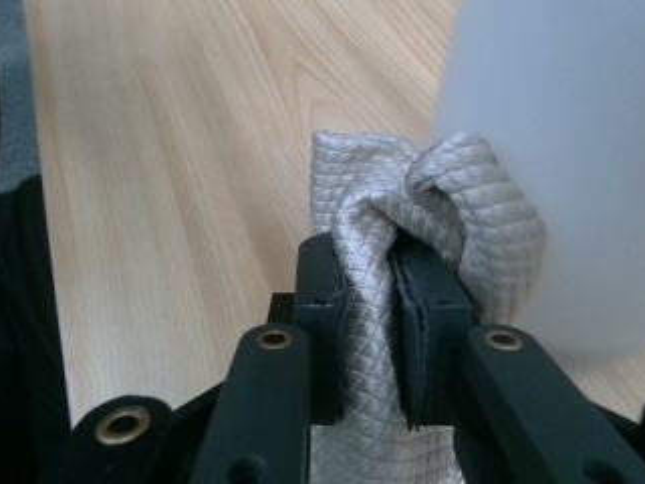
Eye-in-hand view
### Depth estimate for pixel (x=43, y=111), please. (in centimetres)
The depth is 21.7 centimetres.

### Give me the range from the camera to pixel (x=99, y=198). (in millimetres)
I'd estimate 187 millimetres.

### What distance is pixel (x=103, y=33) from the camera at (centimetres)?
24.6 centimetres, roughly.

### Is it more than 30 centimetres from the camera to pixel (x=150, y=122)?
no

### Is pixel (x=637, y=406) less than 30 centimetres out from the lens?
yes

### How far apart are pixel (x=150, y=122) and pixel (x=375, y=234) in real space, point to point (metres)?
That's roughly 0.160 metres.

